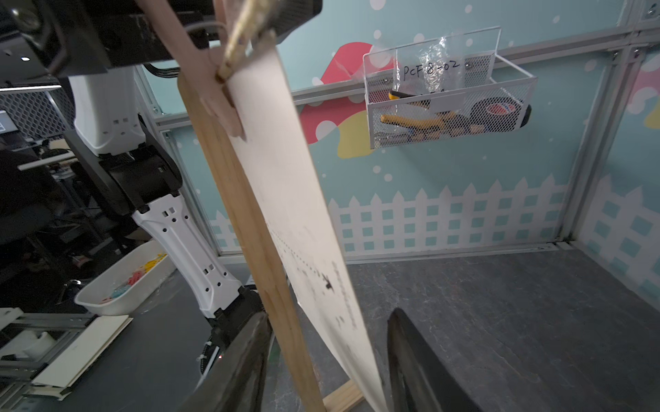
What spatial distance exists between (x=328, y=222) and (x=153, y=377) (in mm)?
611

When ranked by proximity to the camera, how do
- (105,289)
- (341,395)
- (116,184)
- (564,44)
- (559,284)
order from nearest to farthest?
1. (116,184)
2. (341,395)
3. (564,44)
4. (559,284)
5. (105,289)

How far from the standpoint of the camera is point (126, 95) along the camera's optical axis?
0.273 m

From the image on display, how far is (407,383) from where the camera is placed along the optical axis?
77mm

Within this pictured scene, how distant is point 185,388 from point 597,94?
0.990 m

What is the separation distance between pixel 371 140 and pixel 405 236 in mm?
359

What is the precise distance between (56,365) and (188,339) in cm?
27.1

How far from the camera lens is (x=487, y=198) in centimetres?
60.9

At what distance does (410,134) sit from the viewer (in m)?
0.418

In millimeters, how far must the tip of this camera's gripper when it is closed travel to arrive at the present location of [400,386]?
32

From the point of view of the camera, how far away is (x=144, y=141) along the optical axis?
332 mm

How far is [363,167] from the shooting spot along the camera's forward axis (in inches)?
23.76

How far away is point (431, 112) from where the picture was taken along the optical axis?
393 millimetres

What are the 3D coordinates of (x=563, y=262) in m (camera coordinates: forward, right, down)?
(0.527, 0.546, 0.135)

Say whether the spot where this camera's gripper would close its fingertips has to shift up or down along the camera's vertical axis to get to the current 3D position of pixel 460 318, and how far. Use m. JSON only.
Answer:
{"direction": "down", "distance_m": 0.171}

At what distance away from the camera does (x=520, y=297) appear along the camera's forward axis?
1.557 ft

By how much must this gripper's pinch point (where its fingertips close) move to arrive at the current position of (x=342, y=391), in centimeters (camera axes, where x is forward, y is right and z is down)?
(28.1, 2.8, 24.2)

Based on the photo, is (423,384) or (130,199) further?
(130,199)

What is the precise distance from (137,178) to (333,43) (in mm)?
430

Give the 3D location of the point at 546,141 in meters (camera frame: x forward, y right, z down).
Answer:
(0.535, 0.516, -0.124)

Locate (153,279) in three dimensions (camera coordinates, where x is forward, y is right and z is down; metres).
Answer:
(0.656, -0.488, 0.213)

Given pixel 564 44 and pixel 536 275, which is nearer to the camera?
pixel 564 44

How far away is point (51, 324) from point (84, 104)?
678 millimetres

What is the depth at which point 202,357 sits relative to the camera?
1.542 feet

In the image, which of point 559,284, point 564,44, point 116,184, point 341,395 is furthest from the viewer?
point 559,284

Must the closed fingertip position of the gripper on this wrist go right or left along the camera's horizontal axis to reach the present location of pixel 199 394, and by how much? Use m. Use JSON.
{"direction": "left", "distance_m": 0.032}

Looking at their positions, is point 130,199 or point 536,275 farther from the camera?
point 536,275
